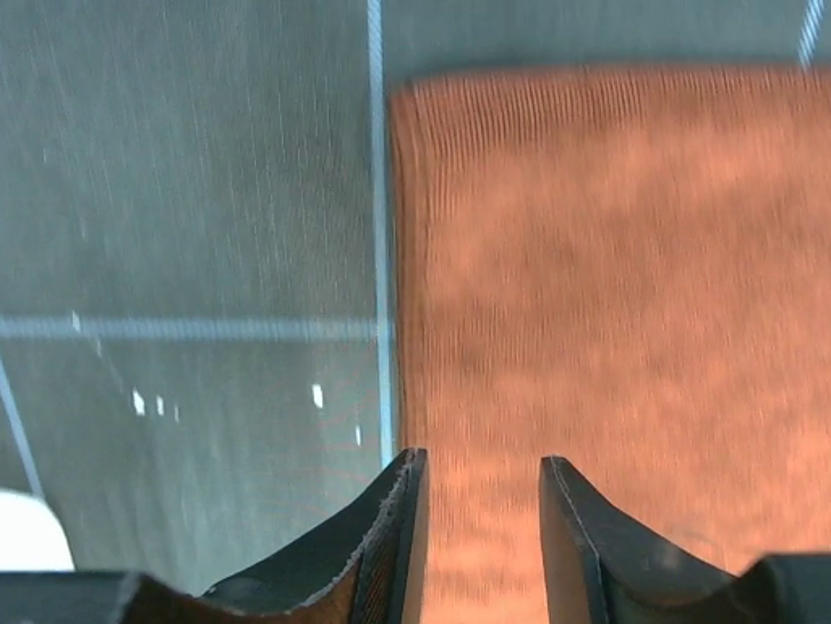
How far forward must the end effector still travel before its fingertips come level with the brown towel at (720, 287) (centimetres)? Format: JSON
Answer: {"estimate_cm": 5.4}
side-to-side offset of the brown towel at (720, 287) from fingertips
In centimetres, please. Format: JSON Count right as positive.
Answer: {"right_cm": 6.6}
